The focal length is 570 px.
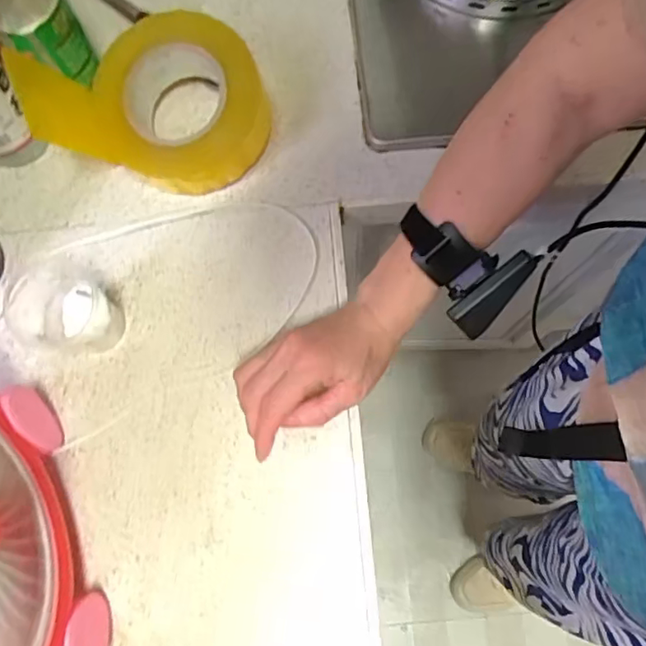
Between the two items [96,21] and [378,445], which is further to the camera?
[378,445]

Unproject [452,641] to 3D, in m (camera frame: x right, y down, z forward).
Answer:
(0.267, 0.658, 1.146)

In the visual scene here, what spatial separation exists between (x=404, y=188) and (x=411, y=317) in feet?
0.510

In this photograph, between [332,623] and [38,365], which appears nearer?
[332,623]

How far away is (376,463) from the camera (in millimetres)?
1232

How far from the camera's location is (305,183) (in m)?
0.516

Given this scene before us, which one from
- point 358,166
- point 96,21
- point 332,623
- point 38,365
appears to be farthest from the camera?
point 96,21

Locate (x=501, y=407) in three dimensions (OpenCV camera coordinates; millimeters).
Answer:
(228, 108, 716)

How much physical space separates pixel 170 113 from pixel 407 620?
106.6cm

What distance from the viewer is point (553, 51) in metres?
0.314

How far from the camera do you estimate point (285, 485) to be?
442 millimetres

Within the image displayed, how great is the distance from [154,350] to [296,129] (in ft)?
0.783

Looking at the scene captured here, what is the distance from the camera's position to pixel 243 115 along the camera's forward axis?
1.584 feet

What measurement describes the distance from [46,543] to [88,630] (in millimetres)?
68

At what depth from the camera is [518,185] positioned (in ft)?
1.184

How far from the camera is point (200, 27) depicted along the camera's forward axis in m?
0.485

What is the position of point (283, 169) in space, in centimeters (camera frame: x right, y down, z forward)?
(-3.6, -13.9, 52.0)

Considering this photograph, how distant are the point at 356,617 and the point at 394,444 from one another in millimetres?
844

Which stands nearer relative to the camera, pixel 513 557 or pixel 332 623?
pixel 332 623

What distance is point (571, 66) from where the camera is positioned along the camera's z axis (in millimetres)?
307

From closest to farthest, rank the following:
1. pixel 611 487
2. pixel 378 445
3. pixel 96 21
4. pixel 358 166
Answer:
pixel 611 487
pixel 358 166
pixel 96 21
pixel 378 445

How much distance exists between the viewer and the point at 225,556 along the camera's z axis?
428 mm

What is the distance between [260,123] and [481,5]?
0.812 ft
